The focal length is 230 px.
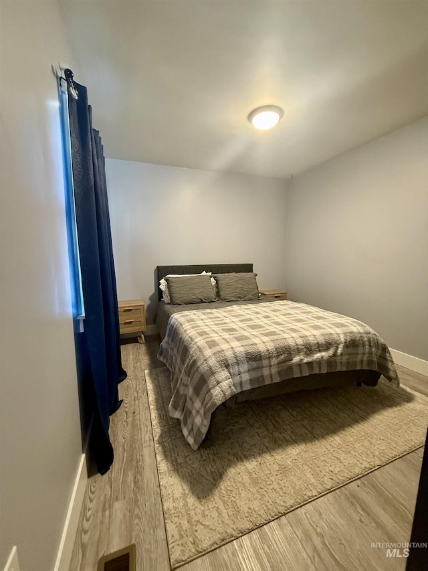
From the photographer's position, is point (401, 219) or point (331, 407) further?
point (401, 219)

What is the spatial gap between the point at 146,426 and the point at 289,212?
12.5 feet

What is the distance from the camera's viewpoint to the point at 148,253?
332 centimetres

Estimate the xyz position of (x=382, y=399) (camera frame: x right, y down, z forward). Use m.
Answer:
(1.42, 0.96, 1.90)

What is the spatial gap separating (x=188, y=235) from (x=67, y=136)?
7.35 ft

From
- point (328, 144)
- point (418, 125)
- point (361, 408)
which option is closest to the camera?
point (361, 408)

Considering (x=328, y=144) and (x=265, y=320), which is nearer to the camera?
(x=265, y=320)

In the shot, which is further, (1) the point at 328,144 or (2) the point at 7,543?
(1) the point at 328,144

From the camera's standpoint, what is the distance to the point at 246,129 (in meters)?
2.38

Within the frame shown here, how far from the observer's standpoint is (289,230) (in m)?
4.04

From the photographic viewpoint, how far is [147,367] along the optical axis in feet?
8.00

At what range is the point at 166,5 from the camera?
122cm

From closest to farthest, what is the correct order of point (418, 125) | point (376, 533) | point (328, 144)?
point (376, 533) < point (418, 125) < point (328, 144)

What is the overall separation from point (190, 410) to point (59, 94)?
1966mm

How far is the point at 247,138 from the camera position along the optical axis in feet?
8.43

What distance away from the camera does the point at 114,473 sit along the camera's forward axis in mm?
1282

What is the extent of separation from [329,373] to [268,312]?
787 millimetres

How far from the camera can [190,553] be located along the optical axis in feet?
3.09

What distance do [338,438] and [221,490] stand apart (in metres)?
0.87

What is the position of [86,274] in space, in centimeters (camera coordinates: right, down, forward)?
(-73, -6, 129)

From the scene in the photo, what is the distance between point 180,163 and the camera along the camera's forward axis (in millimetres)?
3219

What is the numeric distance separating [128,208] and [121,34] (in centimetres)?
192

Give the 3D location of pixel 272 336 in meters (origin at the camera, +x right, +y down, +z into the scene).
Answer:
(0.43, 0.37, 1.65)
